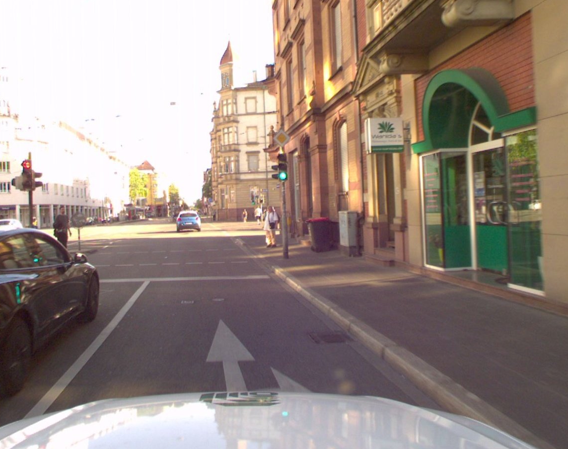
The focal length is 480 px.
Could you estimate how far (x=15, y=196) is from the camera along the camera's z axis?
6167 centimetres

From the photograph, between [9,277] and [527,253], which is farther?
[527,253]

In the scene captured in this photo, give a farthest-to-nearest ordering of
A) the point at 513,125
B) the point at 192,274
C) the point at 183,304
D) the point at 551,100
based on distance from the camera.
the point at 192,274 → the point at 183,304 → the point at 513,125 → the point at 551,100

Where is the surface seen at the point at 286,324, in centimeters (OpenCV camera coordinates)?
(-2, 134, 665)

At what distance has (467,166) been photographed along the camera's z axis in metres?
11.3

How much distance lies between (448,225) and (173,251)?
11.7 metres

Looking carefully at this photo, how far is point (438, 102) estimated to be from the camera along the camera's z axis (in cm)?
881

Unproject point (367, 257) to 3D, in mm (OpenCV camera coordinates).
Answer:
(2023, 803, 12573)

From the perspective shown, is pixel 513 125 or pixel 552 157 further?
pixel 513 125

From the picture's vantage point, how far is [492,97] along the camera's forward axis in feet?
24.0

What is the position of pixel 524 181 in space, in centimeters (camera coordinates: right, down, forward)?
(339, -62, 732)

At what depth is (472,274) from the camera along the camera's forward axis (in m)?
9.02

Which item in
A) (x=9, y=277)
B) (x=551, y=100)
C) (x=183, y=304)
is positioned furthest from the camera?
(x=183, y=304)

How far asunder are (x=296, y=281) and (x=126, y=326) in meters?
4.27

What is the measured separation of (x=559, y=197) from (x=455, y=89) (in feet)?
9.91

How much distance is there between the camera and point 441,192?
30.8 ft

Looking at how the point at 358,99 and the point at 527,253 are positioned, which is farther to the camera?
the point at 358,99

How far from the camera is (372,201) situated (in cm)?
1278

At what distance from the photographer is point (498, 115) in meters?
7.22

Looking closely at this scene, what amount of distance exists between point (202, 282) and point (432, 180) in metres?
5.14

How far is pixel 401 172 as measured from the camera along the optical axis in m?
11.1

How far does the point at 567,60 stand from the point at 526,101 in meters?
0.88

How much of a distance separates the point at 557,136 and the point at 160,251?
1500 centimetres
